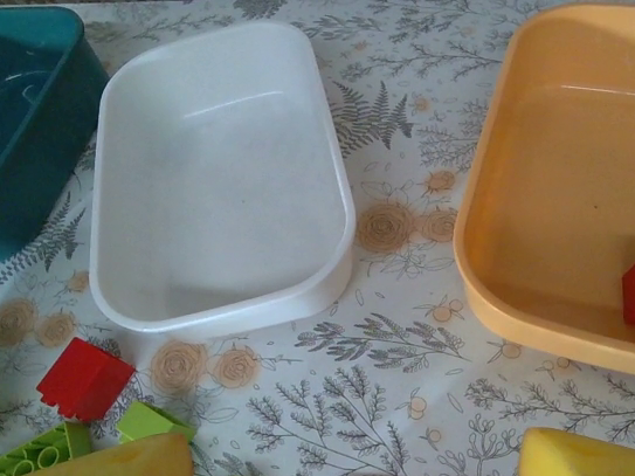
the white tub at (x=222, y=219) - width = 6.4 inches
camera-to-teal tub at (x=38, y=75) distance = 18.2 inches
